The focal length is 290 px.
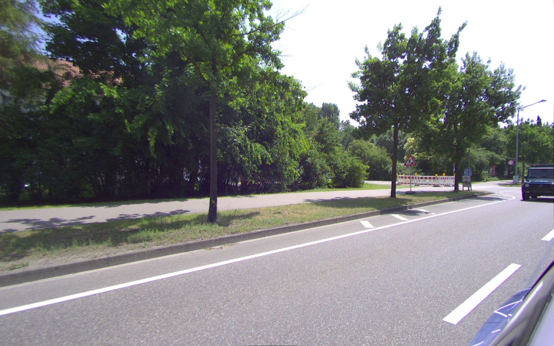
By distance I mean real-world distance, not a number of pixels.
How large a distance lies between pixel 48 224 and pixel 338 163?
2128cm

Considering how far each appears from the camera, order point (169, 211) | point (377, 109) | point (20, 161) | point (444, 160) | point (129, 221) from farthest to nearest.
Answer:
point (444, 160), point (377, 109), point (20, 161), point (169, 211), point (129, 221)

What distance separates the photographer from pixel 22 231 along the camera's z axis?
5.84 metres

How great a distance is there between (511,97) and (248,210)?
64.2ft

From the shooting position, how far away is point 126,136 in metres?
11.1

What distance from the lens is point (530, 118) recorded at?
47.3 meters

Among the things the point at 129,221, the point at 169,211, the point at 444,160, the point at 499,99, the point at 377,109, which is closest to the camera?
the point at 129,221

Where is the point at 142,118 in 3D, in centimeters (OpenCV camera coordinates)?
(-489, -185, 1074)

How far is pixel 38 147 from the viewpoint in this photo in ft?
38.0

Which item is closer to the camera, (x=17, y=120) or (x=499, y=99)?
(x=17, y=120)

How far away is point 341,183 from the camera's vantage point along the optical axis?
83.7 feet

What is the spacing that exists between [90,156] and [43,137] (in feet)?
6.55

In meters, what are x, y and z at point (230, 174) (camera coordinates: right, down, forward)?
(-2.71, 0.27, 17.91)

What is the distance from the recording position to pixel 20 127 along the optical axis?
11414mm

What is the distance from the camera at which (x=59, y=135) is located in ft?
39.0

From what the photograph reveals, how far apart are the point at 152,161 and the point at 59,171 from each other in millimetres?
3584

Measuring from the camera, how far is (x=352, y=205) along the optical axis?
11049mm

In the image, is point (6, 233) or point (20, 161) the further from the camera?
point (20, 161)

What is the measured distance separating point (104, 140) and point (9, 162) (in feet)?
13.8

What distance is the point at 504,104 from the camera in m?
19.6

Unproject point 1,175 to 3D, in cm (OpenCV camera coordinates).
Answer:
(-1109, 22, 1168)

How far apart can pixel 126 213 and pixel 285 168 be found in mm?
12798

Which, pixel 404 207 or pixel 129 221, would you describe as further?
pixel 404 207
